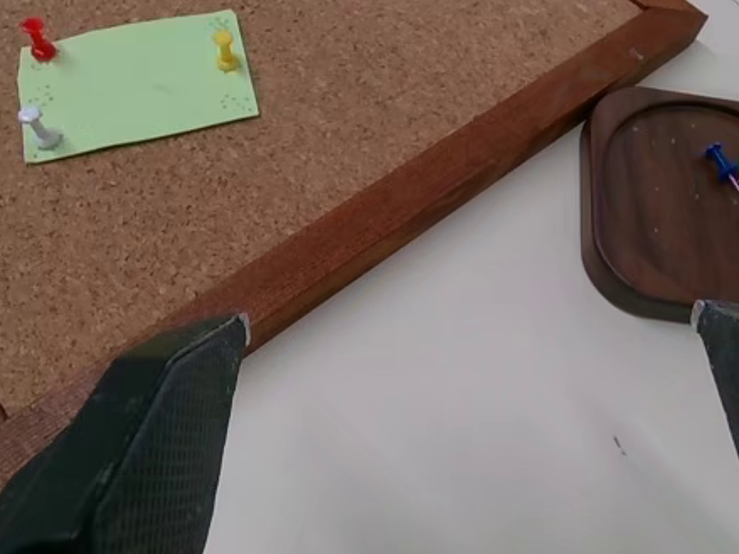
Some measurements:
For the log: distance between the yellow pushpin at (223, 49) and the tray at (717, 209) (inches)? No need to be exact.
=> 7 in
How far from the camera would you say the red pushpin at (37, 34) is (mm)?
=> 218 mm
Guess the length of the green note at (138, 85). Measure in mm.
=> 75 mm
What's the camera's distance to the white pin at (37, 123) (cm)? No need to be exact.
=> 20 cm
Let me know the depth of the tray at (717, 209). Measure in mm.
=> 226 mm
